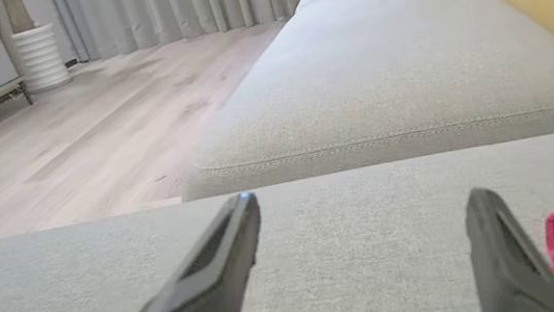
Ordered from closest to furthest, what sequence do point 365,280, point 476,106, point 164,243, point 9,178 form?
point 365,280, point 164,243, point 476,106, point 9,178

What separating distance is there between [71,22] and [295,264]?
13.393 ft

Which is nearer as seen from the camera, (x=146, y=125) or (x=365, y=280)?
(x=365, y=280)

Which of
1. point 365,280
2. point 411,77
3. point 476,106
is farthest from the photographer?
point 411,77

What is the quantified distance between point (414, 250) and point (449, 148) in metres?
0.292

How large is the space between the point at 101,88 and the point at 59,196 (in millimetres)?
1479

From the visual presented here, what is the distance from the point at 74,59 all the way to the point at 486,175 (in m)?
4.121

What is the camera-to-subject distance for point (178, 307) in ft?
0.269

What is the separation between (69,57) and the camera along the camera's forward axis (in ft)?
13.323

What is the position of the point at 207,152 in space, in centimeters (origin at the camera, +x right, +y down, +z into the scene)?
(-8.5, -0.4, 66.3)

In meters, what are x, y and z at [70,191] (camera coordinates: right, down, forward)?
(-0.617, 0.110, 1.653)

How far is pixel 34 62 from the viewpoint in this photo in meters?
3.254

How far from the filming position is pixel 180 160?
165.1 cm

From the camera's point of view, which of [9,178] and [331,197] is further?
[9,178]

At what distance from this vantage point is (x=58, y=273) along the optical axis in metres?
0.397

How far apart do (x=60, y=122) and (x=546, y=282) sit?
263.3 centimetres

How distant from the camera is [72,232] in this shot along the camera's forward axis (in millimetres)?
481

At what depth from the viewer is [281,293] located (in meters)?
0.289

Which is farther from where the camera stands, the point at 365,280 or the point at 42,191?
the point at 42,191

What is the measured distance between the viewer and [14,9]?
326.5 centimetres

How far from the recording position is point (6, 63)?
9.592 feet

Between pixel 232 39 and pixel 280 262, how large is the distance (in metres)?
3.228

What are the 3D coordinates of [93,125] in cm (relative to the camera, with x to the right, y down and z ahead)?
(-77.0, -12.8, 231.6)
